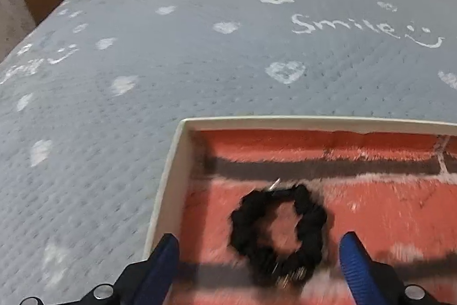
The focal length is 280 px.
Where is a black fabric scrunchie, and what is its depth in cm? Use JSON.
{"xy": [294, 269], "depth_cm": 14.6}
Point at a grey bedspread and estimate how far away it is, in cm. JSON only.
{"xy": [38, 200], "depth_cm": 20.3}
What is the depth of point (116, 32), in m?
0.38
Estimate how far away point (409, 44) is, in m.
0.30
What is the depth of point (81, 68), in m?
0.33
